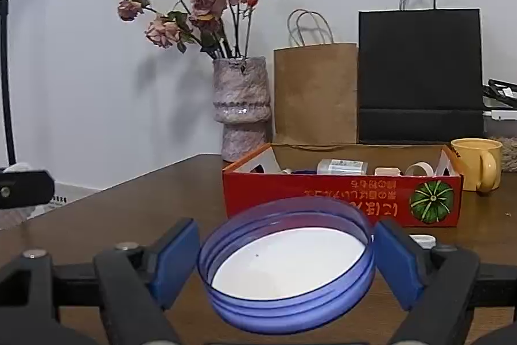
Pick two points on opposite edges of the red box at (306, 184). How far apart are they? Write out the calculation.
Real size ≈ 32.5 cm
Opposite edges: (223, 184), (461, 186)
Size in the image = √((461 - 223)² + (186 - 184)²) = 238 px
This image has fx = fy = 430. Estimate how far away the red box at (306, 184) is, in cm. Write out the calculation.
Distance from the camera = focal length × real size / size in the image = 430 × 32.5 / 238 = 58.7 cm
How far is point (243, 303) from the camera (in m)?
0.12
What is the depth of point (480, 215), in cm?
56.2
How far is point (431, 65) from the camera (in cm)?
80.4
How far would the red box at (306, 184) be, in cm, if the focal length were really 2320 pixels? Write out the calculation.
Distance from the camera = focal length × real size / size in the image = 2320 × 32.5 / 238 = 316.8 cm
